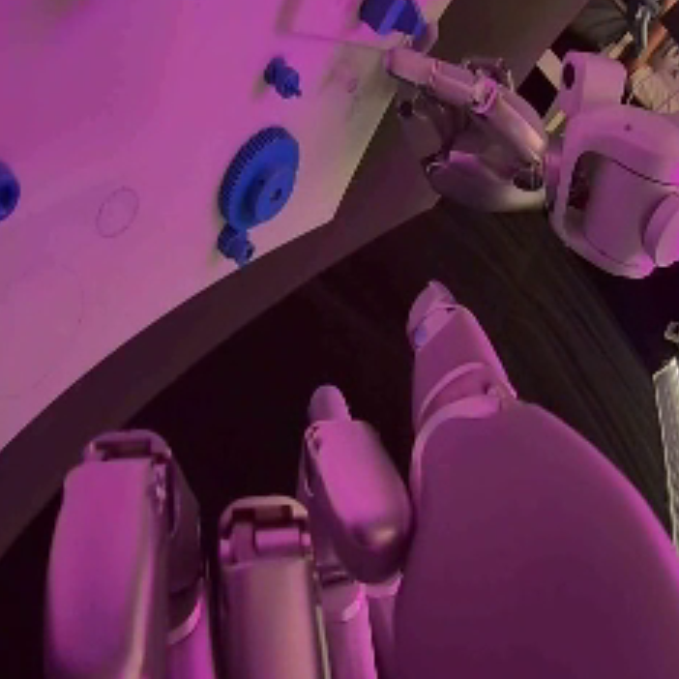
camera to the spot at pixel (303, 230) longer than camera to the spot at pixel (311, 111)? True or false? True
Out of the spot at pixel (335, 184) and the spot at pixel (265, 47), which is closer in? The spot at pixel (265, 47)
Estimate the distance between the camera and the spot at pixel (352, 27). ~224 mm
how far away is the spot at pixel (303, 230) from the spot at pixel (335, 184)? ~46 mm
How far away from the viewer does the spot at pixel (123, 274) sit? ~217 mm
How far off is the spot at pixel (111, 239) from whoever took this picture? ~195 mm
